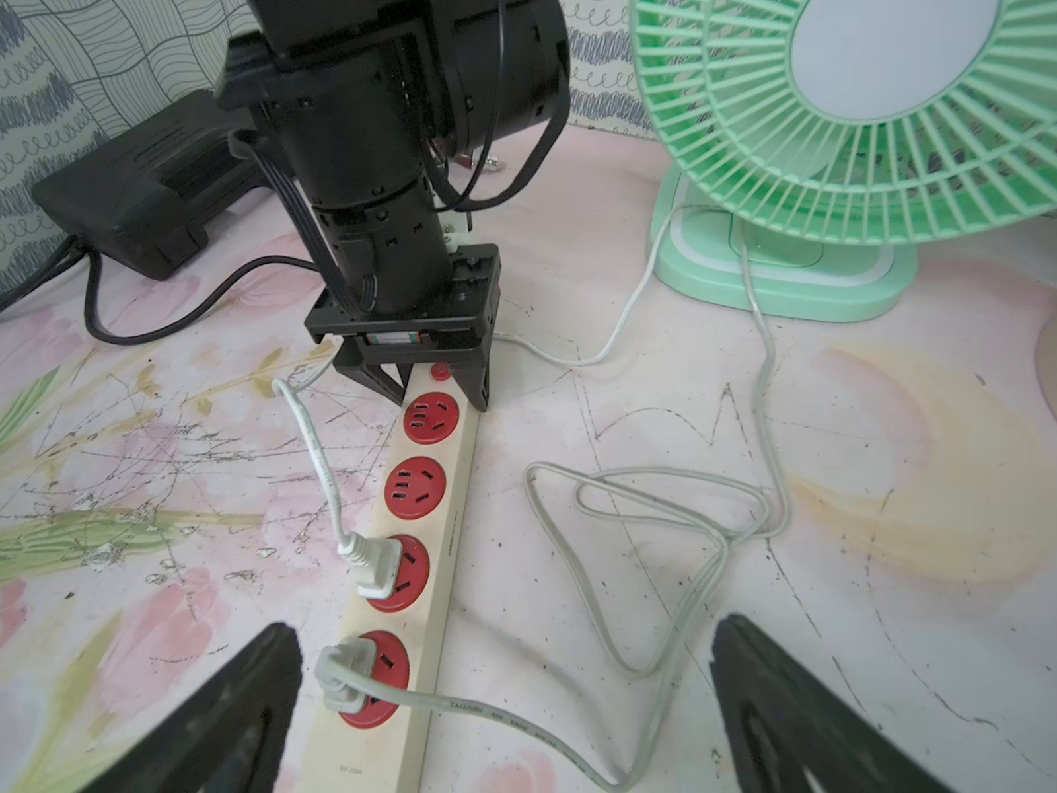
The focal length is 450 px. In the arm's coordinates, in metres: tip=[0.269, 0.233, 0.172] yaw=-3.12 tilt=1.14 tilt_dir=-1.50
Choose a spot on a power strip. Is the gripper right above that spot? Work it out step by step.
Power strip: pixel (355, 758)
Where the gripper would land: (534, 714)
Gap right in the image ≈ -0.077 m
Gap up in the image ≈ -0.017 m
Image right, in the arm's axes = (cos(yaw), sin(yaw)) = (cos(-3.12), sin(-3.12)) = (-1.000, -0.022)
Image up, in the arm's axes = (-sin(yaw), cos(yaw)) = (0.022, -1.000)
Move = gap right × image right + gap up × image up = -0.077 × (-1.000, -0.022) + (-0.017) × (0.022, -1.000) = (0.077, 0.019) m
New position = tip + move = (0.269, 0.233) + (0.077, 0.019) = (0.346, 0.252) m
Length of the move = √(0.077² + 0.019²) = 0.079 m
Lined up (within 0.02 m)? 0.079 ≥ 0.02, so no
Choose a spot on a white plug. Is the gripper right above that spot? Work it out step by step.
White plug: pixel (350, 653)
Where the gripper would land: (534, 714)
Gap right in the image ≈ -0.078 m
Gap up in the image ≈ 0.016 m
Image right, in the arm's axes = (cos(yaw), sin(yaw)) = (cos(-3.12), sin(-3.12)) = (-1.000, -0.022)
Image up, in the arm's axes = (-sin(yaw), cos(yaw)) = (0.022, -1.000)
Move = gap right × image right + gap up × image up = -0.078 × (-1.000, -0.022) + 0.016 × (0.022, -1.000) = (0.078, -0.014) m
New position = tip + move = (0.269, 0.233) + (0.078, -0.014) = (0.347, 0.219) m
Length of the move = √(0.078² + (-0.014)²) = 0.079 m
Lined up (within 0.02 m)? 0.079 ≥ 0.02, so no
